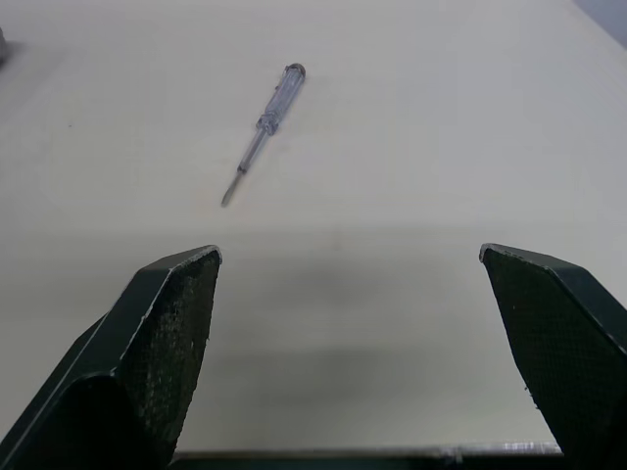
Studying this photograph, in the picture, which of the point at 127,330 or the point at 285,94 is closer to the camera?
the point at 127,330

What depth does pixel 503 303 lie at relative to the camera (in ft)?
0.30

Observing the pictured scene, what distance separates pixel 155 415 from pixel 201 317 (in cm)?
2.6

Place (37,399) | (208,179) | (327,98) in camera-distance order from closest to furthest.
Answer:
1. (37,399)
2. (208,179)
3. (327,98)

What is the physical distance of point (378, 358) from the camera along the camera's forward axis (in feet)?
0.37

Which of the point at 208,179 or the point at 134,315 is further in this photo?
the point at 208,179

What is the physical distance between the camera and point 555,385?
0.07 meters

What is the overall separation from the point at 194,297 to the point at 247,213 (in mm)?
97

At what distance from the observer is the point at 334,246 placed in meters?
0.16

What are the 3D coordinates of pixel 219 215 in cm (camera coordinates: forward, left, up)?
(17.6, 4.3, 0.8)

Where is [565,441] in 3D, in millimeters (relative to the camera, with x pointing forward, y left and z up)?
(68, -45, -37)

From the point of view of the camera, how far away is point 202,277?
0.287ft

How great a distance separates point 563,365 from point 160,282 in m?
0.07

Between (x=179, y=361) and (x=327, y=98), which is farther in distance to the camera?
(x=327, y=98)

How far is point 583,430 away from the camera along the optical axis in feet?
0.21

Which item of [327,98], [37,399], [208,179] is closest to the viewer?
[37,399]

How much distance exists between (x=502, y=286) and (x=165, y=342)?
0.08m

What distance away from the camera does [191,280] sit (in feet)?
0.26

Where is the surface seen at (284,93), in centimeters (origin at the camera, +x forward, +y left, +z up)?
(24.1, 1.8, 8.8)

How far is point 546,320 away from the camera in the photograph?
0.240ft

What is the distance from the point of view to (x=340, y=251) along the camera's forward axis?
0.511 ft

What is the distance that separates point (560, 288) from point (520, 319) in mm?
16
